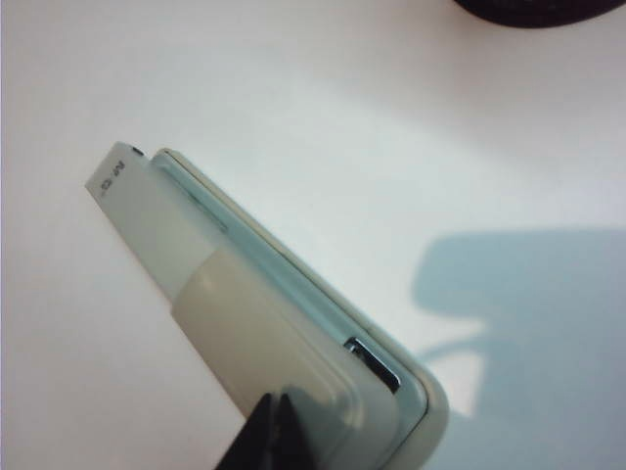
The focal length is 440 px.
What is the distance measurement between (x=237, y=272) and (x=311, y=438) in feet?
0.158

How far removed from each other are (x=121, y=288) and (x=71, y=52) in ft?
0.487

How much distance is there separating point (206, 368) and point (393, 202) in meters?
0.094

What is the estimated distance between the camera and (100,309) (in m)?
0.199

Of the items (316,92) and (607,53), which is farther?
(316,92)

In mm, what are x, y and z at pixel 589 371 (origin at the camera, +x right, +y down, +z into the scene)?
(73, 37, 120)

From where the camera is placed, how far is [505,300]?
5.23 inches

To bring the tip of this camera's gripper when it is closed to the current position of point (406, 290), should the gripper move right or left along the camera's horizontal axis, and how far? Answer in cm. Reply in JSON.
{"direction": "right", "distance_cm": 3.8}

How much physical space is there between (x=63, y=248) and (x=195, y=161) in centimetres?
8.3

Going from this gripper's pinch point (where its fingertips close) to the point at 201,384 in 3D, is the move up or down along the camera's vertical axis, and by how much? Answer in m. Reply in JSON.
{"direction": "down", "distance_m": 0.020}

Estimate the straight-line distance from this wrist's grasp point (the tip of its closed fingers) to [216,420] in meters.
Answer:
0.079

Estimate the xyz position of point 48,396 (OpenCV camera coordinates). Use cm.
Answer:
(-12.1, 7.3, 20.0)

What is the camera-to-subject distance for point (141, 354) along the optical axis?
184 mm

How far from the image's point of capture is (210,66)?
0.673 ft

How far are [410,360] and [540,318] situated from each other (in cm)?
4.0

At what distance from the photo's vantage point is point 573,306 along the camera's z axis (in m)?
0.125

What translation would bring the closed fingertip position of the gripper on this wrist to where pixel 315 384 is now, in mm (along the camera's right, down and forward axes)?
(8, -2, 8)

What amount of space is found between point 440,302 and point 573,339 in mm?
37

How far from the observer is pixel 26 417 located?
0.663 feet

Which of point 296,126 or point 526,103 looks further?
point 296,126

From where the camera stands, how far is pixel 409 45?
0.543 ft

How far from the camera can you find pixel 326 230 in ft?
0.532

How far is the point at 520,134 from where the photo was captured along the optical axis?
0.142 meters

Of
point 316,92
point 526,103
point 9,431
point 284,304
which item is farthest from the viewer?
point 9,431

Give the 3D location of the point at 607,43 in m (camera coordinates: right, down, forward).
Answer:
(0.089, -0.059, 0.137)

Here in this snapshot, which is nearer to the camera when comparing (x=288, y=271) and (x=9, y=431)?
(x=288, y=271)

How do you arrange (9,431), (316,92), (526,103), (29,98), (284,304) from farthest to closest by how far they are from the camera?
1. (29,98)
2. (9,431)
3. (316,92)
4. (526,103)
5. (284,304)
